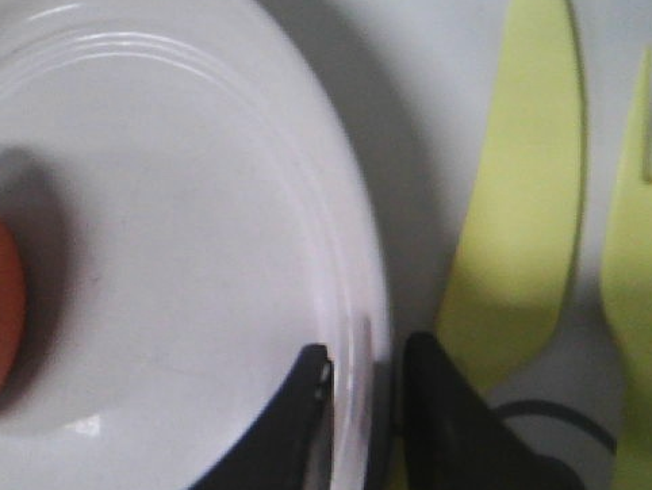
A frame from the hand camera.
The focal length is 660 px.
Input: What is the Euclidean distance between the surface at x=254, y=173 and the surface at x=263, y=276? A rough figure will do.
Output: 2 cm
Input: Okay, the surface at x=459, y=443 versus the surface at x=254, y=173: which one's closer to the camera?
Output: The surface at x=459, y=443
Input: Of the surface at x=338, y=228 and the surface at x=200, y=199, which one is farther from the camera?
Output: The surface at x=200, y=199
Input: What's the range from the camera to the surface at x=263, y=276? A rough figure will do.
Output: 15 cm
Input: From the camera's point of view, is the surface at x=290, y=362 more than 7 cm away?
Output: Yes
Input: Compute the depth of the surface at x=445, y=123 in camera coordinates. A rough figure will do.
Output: 14 cm
